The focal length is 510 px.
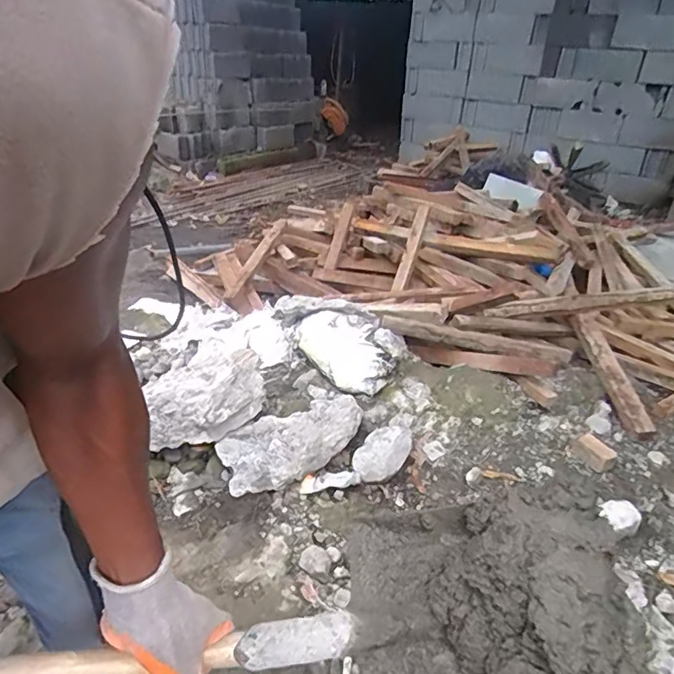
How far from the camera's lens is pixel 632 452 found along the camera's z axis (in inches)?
55.85

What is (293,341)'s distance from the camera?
1.72 m

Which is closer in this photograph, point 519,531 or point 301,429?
point 519,531

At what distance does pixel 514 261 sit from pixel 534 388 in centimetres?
68.9

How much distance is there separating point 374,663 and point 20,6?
1.993 feet

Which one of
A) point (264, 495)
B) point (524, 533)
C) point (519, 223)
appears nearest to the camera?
point (524, 533)

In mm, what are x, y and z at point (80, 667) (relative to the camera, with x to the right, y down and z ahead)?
(-225, 290, 450)

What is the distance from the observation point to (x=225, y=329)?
1697 mm

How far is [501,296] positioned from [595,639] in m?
1.23

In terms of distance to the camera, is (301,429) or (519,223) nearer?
(301,429)

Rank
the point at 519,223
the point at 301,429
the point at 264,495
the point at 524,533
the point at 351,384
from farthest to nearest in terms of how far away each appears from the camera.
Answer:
the point at 519,223 → the point at 351,384 → the point at 301,429 → the point at 264,495 → the point at 524,533

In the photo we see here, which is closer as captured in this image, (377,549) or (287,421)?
(377,549)

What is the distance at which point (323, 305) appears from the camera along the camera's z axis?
1.68 meters

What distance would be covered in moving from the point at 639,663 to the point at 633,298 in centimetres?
157.0

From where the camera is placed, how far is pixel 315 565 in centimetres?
107.4

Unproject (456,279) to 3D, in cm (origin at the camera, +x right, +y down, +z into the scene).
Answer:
(48.2, -23.2, 206.5)

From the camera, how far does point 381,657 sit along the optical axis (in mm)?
547

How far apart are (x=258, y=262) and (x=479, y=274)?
3.238ft

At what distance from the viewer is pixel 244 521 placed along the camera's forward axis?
3.786ft

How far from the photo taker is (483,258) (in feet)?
6.83

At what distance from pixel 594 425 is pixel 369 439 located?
710 millimetres

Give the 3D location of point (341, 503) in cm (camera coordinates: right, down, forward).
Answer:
(1.2, 39.1, 120.0)

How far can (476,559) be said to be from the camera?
0.53 meters
